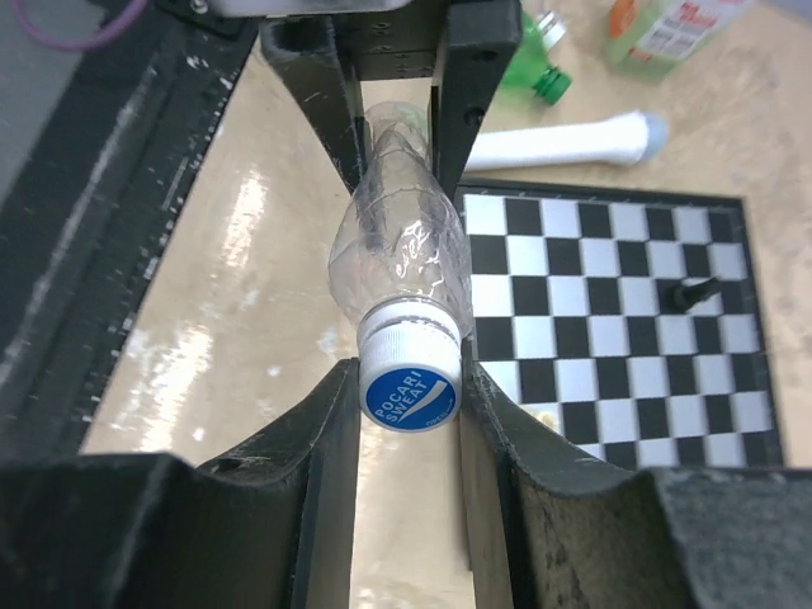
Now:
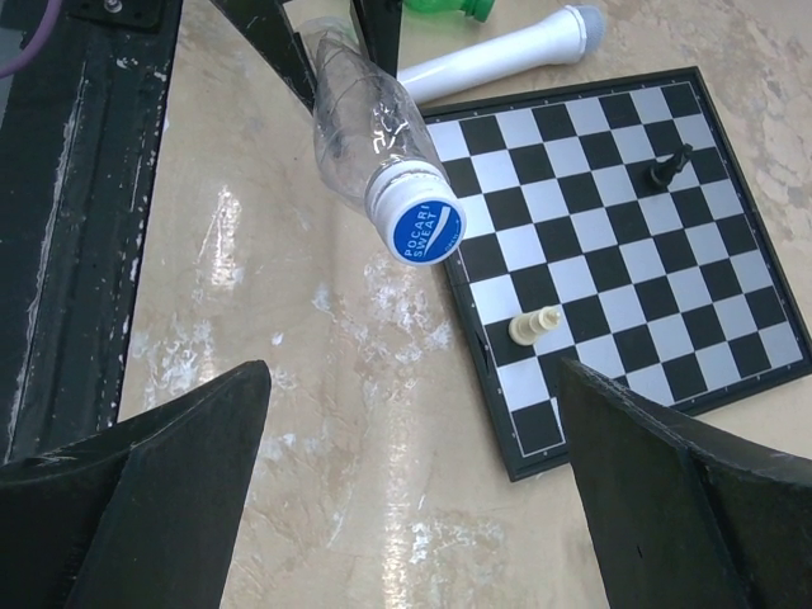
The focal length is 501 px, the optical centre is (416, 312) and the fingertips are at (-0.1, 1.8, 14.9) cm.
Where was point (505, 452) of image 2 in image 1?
[470, 538]
